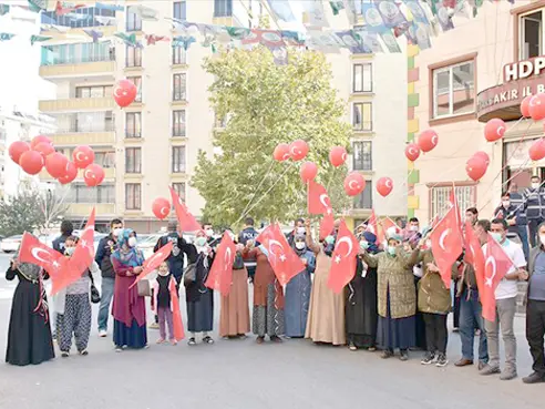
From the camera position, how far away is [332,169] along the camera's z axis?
28.8 m

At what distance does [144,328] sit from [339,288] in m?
2.99

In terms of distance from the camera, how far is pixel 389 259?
30.2ft

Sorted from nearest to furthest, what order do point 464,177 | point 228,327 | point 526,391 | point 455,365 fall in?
point 526,391 → point 455,365 → point 228,327 → point 464,177

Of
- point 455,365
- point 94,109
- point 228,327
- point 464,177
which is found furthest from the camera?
point 94,109

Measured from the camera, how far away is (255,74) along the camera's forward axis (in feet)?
85.1

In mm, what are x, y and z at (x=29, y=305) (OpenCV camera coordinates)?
(-3155, 1309, 9024)

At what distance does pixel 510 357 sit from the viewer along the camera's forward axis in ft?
25.7

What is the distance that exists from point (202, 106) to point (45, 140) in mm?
36294

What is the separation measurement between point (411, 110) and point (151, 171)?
99.4ft

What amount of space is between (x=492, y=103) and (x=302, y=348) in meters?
8.64

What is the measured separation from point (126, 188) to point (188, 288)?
38976 mm

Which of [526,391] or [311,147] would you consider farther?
[311,147]

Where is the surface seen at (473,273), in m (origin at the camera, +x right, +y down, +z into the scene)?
(2.43, 0.83, 8.21)

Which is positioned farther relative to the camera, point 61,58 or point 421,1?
point 61,58

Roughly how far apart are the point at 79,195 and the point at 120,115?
6768 mm

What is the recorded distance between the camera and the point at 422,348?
9.56 m

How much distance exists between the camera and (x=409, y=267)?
9012 millimetres

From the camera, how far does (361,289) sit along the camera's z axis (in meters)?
9.64

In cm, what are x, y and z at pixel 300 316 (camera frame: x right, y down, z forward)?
(43, 171, 1046)

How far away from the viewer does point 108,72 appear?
4816 centimetres

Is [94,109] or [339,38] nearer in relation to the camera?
[339,38]

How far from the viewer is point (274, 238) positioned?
980cm
